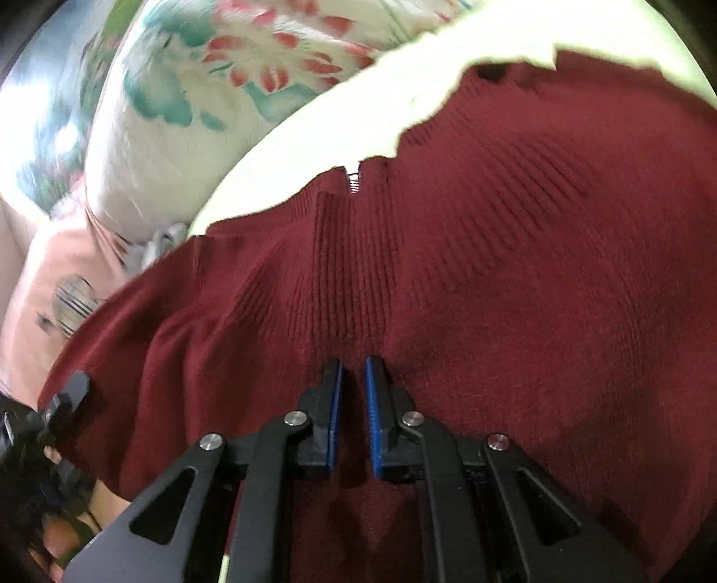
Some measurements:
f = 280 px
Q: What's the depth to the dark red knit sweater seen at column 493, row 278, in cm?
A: 9.3
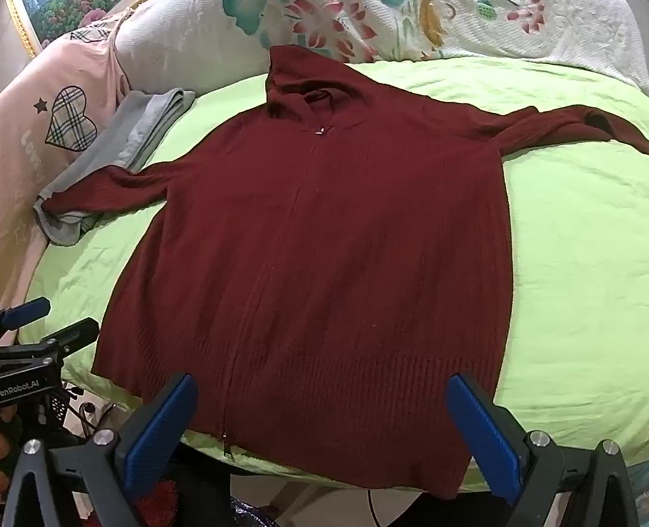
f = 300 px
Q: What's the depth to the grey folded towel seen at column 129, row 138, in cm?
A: 57.9
